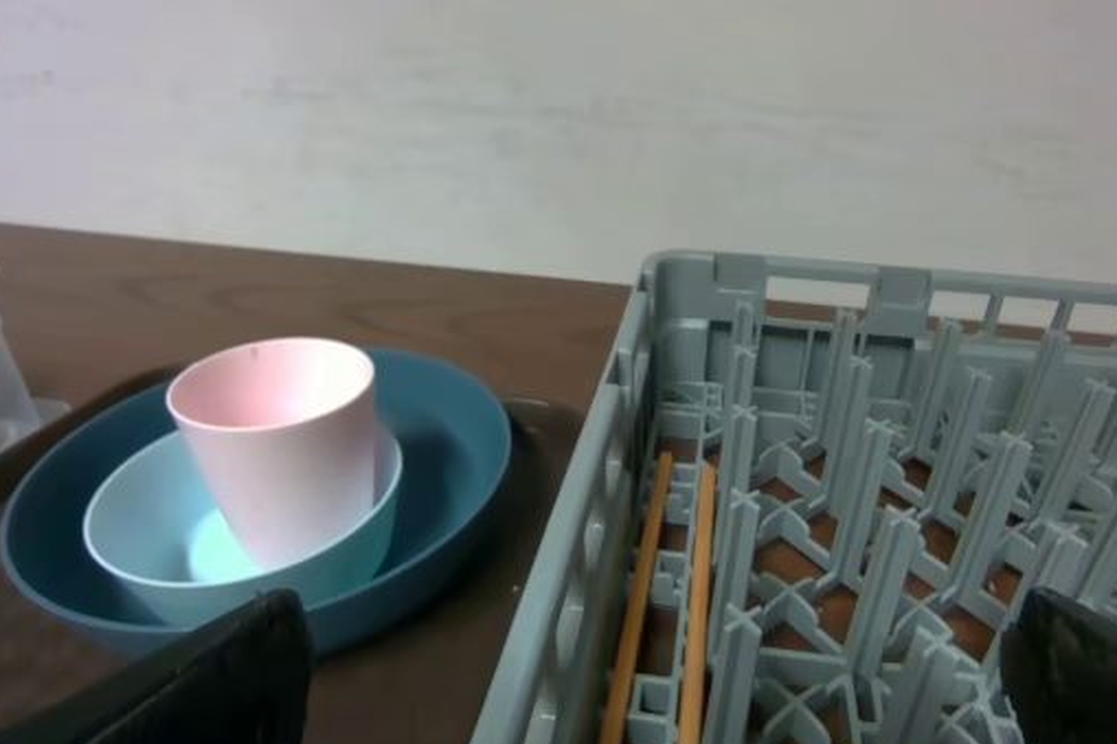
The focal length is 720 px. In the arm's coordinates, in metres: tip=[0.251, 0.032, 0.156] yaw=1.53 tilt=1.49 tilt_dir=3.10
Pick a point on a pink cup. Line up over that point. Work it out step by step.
Pink cup: at (271, 404)
Where the gripper would land: below the image
Gap right in the image ≈ -0.167 m
Gap up in the image ≈ 0.203 m
Image right, in the arm's axes = (cos(yaw), sin(yaw)) = (cos(1.53), sin(1.53)) = (0.041, 0.999)
Image up, in the arm's axes = (-sin(yaw), cos(yaw)) = (-0.999, 0.041)
Move = gap right × image right + gap up × image up = -0.167 × (0.041, 0.999) + 0.203 × (-0.999, 0.041) = (-0.210, -0.159) m
New position = tip + move = (0.251, 0.032) + (-0.210, -0.159) = (0.041, -0.127) m
Length of the move = √((-0.210)² + (-0.159)²) = 0.263 m
Lined up before the move (within 0.02 m)? 0.263 ≥ 0.02, so no
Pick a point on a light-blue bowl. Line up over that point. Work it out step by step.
Light-blue bowl: at (159, 538)
Where the gripper would land: below the image
Gap right in the image ≈ -0.211 m
Gap up in the image ≈ 0.167 m
Image right, in the arm's axes = (cos(yaw), sin(yaw)) = (cos(1.53), sin(1.53)) = (0.041, 0.999)
Image up, in the arm's axes = (-sin(yaw), cos(yaw)) = (-0.999, 0.041)
Move = gap right × image right + gap up × image up = -0.211 × (0.041, 0.999) + 0.167 × (-0.999, 0.041) = (-0.175, -0.204) m
New position = tip + move = (0.251, 0.032) + (-0.175, -0.204) = (0.076, -0.172) m
Length of the move = √((-0.175)² + (-0.204)²) = 0.269 m
Lined up before the move (within 0.02 m)? 0.269 ≥ 0.02, so no
